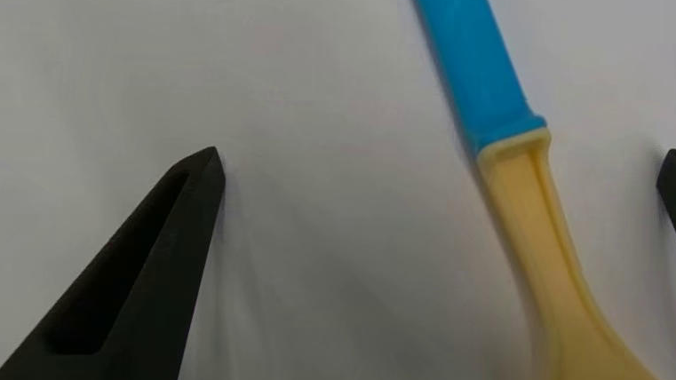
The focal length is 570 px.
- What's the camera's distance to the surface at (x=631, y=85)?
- 106 mm
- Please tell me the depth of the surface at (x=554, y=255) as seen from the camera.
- 103 mm
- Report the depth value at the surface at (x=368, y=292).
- 108 mm
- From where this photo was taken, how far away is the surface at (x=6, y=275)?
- 114 mm
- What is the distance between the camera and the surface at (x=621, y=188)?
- 105 mm
